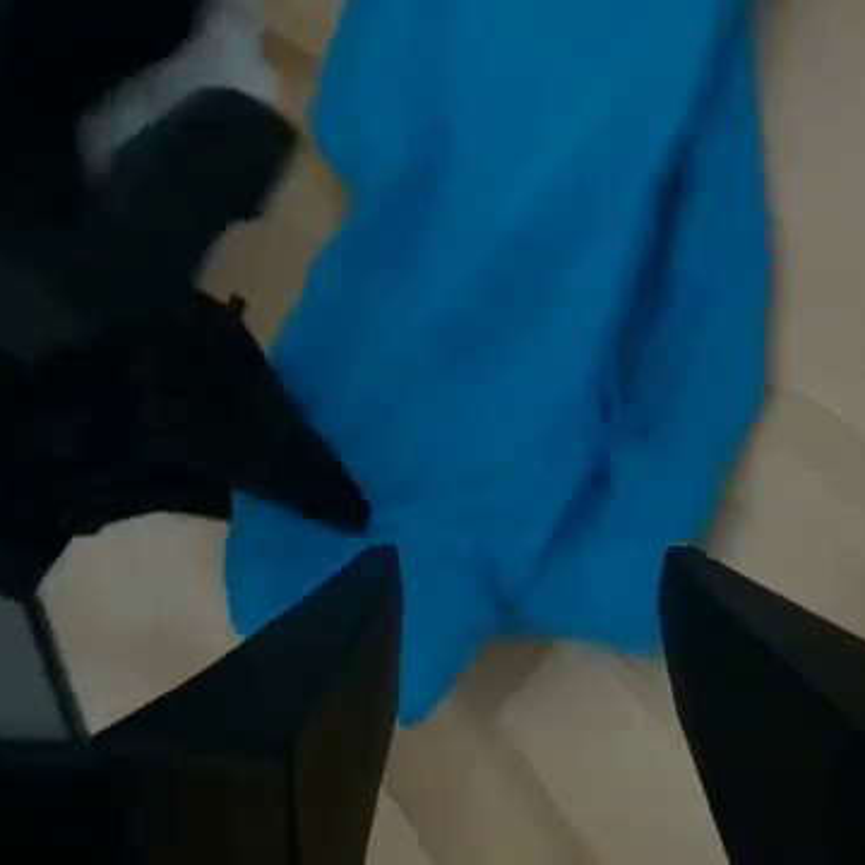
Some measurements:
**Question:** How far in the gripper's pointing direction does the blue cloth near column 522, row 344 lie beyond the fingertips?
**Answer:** Approximately 0.142 m.

